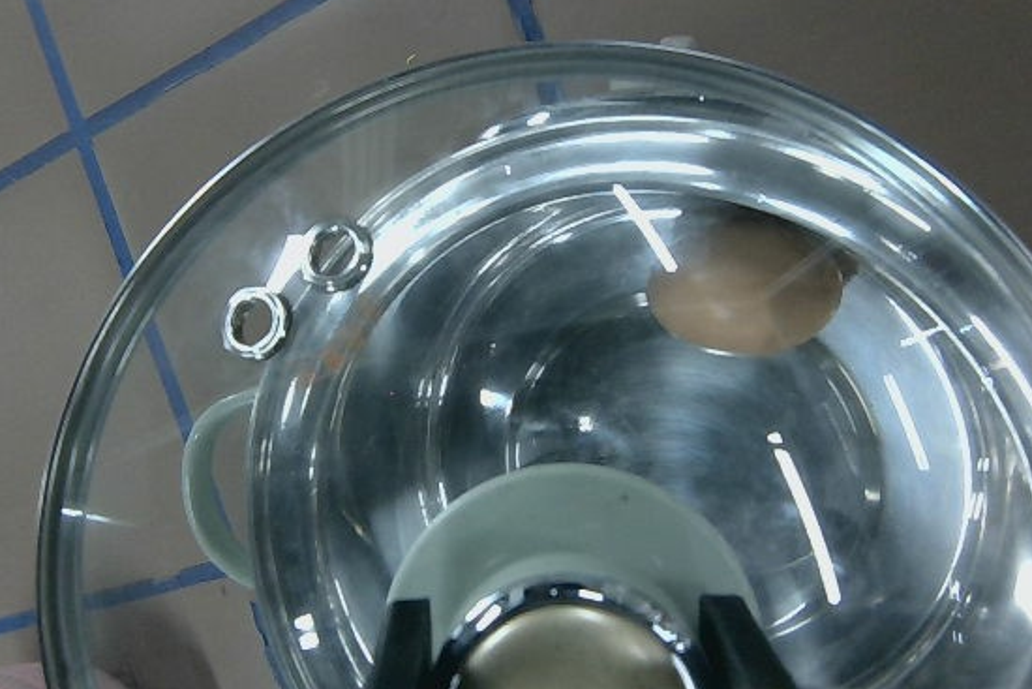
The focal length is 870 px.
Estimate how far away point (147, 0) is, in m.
0.421
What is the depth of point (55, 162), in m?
0.458
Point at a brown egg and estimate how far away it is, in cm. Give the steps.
Position in the image: (755, 284)
Edge pixels: (648, 285), (843, 285)
Span in the image = 843 − 648 = 195 px
Physical span ≈ 4.9 cm
Distance from the camera = focal length × physical span ÷ span in the image = 870 × 4.9 ÷ 195 = 21.9 cm
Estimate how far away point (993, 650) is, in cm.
20.8
